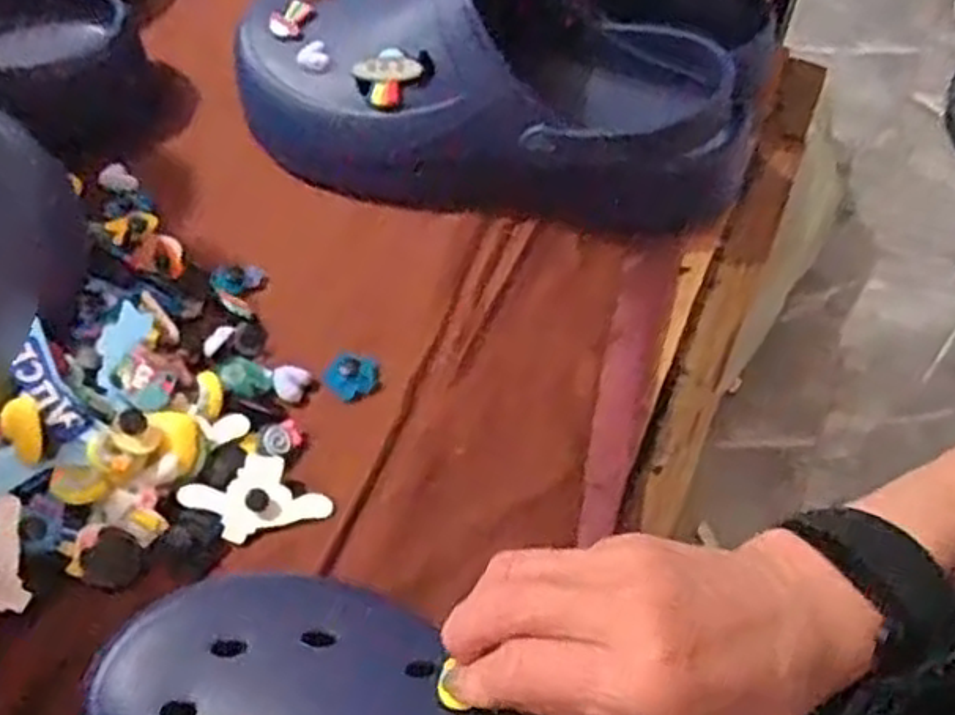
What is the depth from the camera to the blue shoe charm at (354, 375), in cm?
48.3
